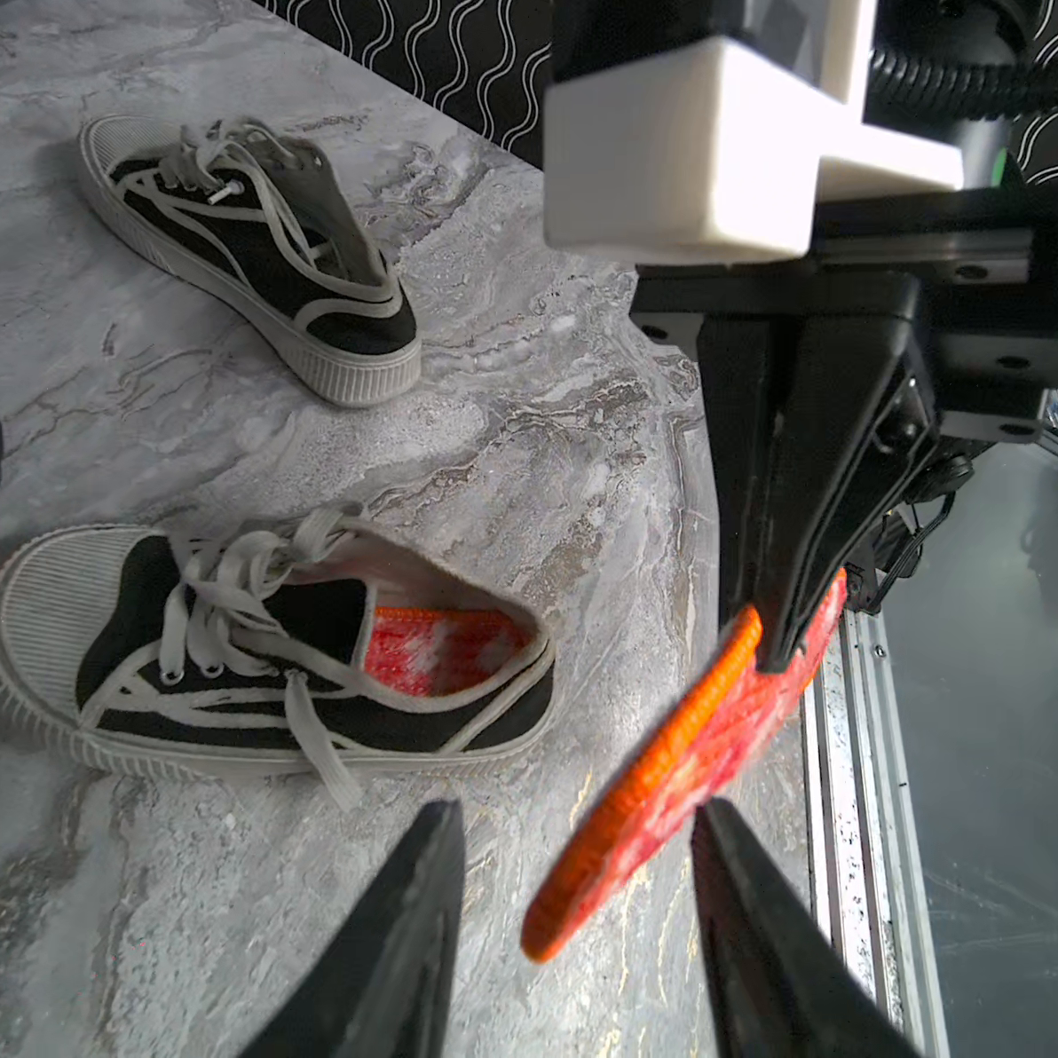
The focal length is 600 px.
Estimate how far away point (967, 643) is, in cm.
53.1
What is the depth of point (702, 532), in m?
0.464
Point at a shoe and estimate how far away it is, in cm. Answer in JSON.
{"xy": [228, 205], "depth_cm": 33.4}
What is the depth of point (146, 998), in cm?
22.2
